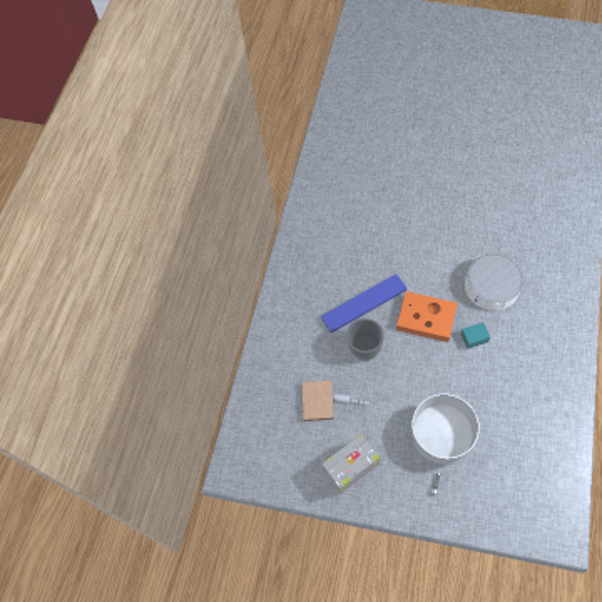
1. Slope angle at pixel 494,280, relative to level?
0°
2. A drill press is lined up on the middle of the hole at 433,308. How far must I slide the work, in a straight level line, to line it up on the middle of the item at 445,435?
19.1 centimetres
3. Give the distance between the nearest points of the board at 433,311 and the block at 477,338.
1.5 centimetres
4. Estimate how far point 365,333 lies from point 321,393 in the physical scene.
11.5 centimetres
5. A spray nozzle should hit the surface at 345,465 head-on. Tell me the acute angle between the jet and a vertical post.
0°
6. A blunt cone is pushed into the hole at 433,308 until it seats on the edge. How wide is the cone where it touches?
2.1 centimetres
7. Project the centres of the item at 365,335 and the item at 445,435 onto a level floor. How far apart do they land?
17.1 centimetres
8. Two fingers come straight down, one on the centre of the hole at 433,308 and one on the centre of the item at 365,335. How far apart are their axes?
12.0 centimetres
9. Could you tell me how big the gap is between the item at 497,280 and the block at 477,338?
2.9 centimetres
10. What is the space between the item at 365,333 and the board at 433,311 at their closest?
3.1 centimetres
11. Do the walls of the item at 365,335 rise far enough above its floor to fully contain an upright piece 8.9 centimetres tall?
no
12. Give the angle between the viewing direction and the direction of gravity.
27°
